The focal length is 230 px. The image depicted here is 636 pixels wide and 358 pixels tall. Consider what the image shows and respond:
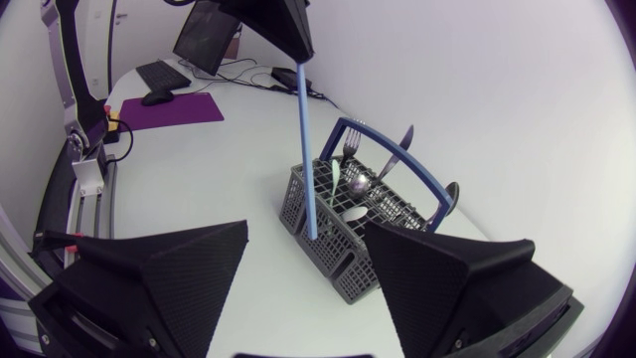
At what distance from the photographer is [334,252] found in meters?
0.318

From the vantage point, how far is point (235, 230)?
0.289ft

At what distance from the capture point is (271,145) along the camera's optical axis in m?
0.618

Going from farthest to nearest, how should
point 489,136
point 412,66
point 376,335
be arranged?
point 412,66 > point 489,136 > point 376,335

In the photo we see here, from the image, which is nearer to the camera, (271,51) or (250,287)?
(250,287)

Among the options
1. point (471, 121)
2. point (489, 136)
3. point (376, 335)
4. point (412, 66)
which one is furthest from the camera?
point (412, 66)

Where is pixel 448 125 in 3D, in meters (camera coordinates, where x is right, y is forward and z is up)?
(0.467, 0.643, 0.140)

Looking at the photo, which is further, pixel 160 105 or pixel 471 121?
pixel 160 105

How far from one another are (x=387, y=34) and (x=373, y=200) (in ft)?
2.444

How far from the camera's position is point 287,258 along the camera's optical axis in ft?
1.161

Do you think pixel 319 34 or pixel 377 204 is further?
pixel 319 34

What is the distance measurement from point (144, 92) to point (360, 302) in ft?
3.135

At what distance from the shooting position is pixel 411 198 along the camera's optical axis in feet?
1.981

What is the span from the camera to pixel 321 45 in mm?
1061

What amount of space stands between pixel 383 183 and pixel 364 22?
0.800m

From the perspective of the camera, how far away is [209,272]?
0.213 feet

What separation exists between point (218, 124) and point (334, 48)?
70.7 cm

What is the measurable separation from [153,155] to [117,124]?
0.525 ft

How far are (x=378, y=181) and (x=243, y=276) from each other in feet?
0.891

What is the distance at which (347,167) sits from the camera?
0.399 metres

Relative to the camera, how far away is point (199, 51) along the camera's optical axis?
0.873 m

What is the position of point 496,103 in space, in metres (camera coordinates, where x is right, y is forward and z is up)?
(0.569, 0.489, 0.193)

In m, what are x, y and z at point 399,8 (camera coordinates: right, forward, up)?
(0.357, 0.672, 0.625)
